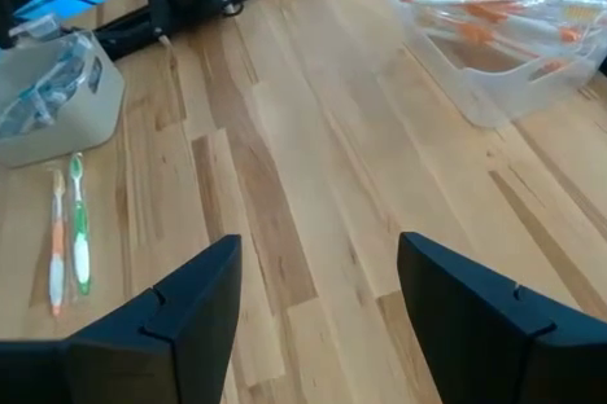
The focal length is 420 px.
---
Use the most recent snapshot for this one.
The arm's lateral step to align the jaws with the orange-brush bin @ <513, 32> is 0.18 metres to the right.
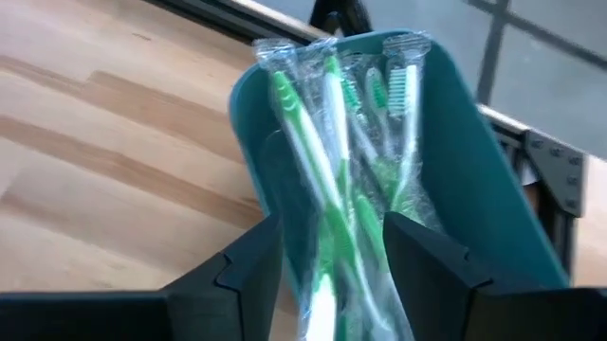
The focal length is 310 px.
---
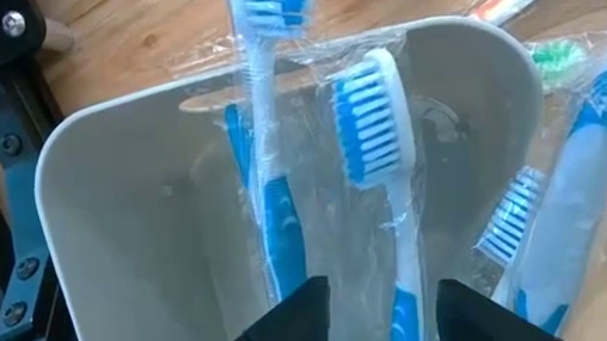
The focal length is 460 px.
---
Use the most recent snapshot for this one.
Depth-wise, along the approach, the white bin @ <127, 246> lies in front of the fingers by 0.05 metres.
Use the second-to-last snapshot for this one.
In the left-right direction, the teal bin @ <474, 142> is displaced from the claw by 0.09 metres to the right.
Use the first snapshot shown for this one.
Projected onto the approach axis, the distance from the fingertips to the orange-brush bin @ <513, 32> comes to 0.29 metres.
